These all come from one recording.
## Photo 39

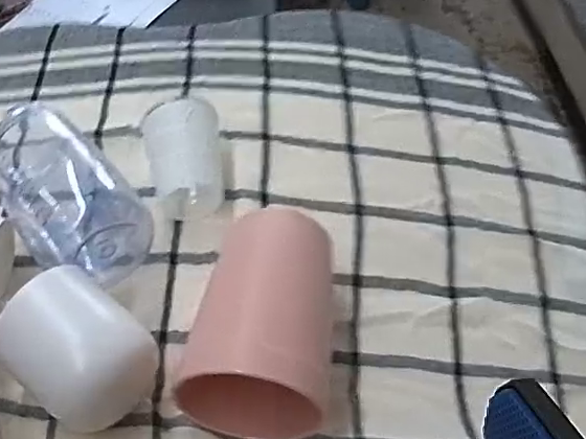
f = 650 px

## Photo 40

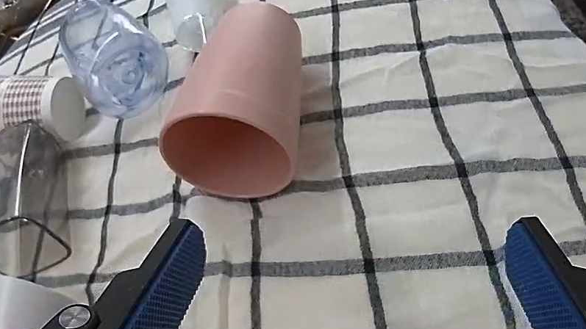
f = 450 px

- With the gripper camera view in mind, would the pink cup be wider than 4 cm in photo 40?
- yes
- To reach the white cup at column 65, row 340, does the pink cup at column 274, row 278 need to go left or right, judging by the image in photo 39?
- left
